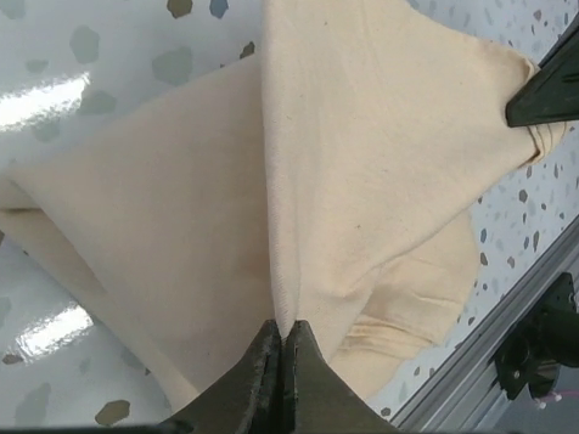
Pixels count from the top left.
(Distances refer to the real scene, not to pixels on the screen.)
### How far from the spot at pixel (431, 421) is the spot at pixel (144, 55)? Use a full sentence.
The spot at pixel (144, 55) and the spot at pixel (431, 421) are 16.0 inches apart.

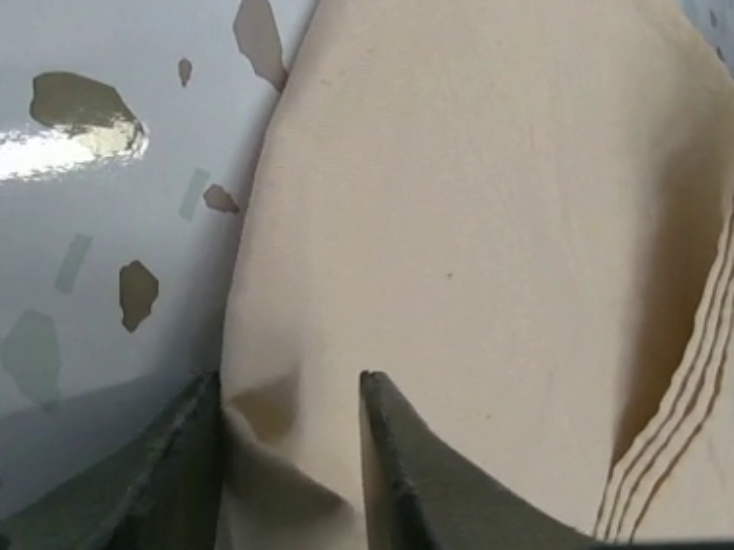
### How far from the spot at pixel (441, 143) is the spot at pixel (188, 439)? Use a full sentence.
The spot at pixel (188, 439) and the spot at pixel (441, 143) are 4.3 inches apart.

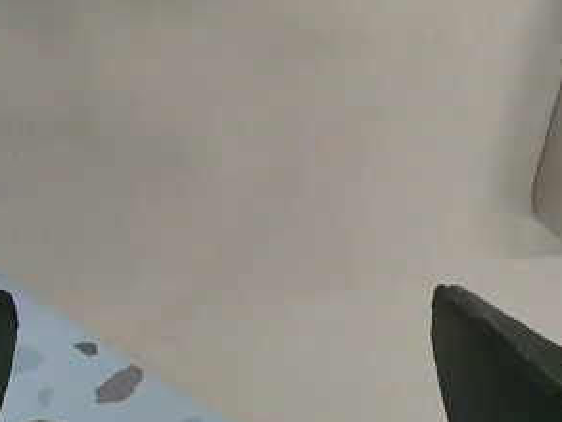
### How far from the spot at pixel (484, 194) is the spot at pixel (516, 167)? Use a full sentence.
The spot at pixel (516, 167) and the spot at pixel (484, 194) are 0.7 inches apart.

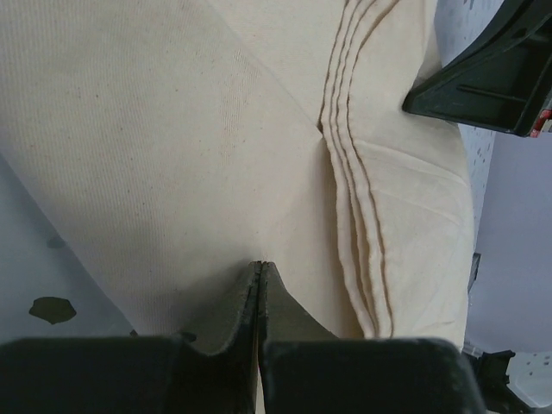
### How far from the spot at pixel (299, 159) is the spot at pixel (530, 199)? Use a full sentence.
The spot at pixel (530, 199) and the spot at pixel (299, 159) are 27.6 inches apart.

